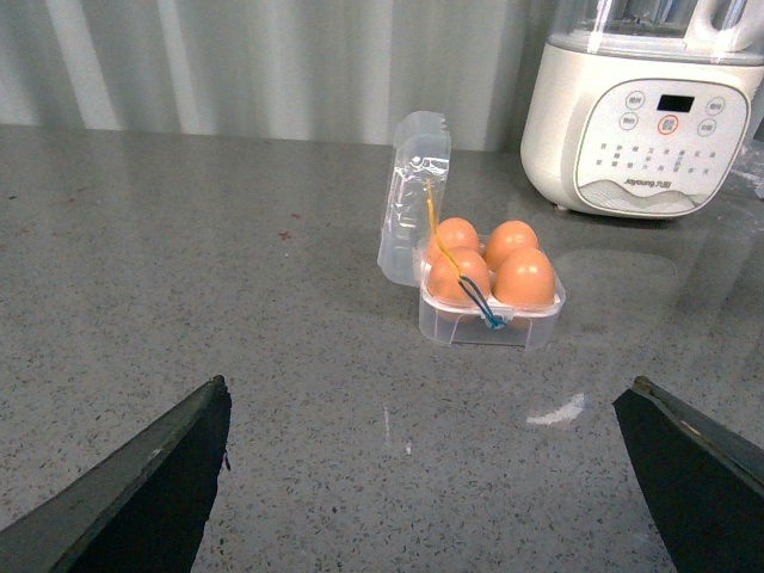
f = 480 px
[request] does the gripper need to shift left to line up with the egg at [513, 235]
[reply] Nope
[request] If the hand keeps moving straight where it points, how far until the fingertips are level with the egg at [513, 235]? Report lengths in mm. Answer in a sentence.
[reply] The approach depth from the fingertips to the egg at [513, 235] is about 249 millimeters.
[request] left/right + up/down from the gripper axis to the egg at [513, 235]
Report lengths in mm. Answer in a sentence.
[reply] In the tool frame, pointing the fingers straight at the egg at [513, 235] calls for a shift of 90 millimeters to the right and 70 millimeters down.
